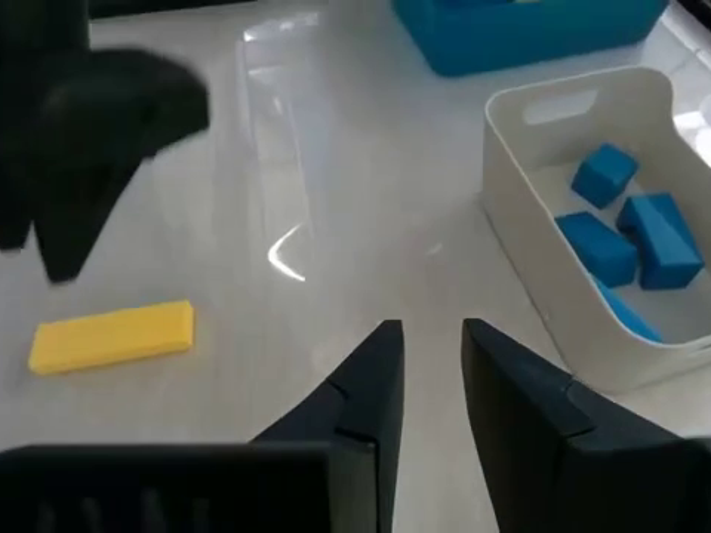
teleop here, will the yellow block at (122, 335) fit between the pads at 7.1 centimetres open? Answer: Yes
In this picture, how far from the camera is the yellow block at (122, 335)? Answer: About 28.4 centimetres
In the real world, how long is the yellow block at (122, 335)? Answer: About 9.2 centimetres
